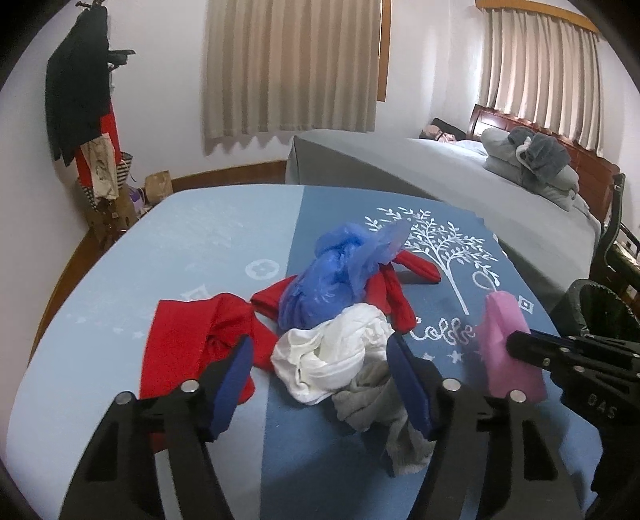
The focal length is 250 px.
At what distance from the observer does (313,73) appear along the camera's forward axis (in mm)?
1522

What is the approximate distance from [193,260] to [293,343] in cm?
18.0

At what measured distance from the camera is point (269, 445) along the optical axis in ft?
0.37

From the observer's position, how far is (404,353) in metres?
0.09

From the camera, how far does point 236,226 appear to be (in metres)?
0.30

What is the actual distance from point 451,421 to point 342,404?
7.3cm

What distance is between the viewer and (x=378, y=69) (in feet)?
5.54

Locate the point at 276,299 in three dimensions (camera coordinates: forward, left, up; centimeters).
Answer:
(18.8, 3.4, -2.1)

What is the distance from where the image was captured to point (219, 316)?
15.1 centimetres

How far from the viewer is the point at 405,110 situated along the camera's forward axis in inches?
84.96

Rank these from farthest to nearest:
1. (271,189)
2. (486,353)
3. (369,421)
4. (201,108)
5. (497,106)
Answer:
(497,106)
(201,108)
(271,189)
(486,353)
(369,421)

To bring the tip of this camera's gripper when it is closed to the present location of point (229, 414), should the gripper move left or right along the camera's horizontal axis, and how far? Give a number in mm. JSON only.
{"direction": "left", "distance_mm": 33}

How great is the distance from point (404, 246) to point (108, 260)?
1.274 feet

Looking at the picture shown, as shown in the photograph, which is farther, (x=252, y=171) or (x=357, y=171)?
(x=252, y=171)

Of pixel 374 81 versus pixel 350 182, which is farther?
pixel 374 81

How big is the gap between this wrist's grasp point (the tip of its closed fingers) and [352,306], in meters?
0.03

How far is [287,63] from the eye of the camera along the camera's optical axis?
4.626 ft

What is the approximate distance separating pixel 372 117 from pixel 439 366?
241.8cm

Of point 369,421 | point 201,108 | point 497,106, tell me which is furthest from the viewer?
point 497,106

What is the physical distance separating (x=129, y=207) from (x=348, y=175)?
4.750 feet

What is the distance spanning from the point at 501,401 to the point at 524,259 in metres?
0.58

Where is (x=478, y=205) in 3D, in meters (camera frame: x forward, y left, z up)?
(0.595, -0.466, 0.197)

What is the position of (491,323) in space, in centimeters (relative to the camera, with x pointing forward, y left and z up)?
(15.1, -13.0, -3.9)

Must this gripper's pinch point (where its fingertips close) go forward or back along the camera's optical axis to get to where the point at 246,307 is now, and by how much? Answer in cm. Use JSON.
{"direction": "forward", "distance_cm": 3.7}

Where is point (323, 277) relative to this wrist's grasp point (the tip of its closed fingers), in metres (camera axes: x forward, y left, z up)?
(0.026, -0.002, 0.032)

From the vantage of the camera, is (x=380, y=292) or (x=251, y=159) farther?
(x=251, y=159)

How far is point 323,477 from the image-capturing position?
10.0cm
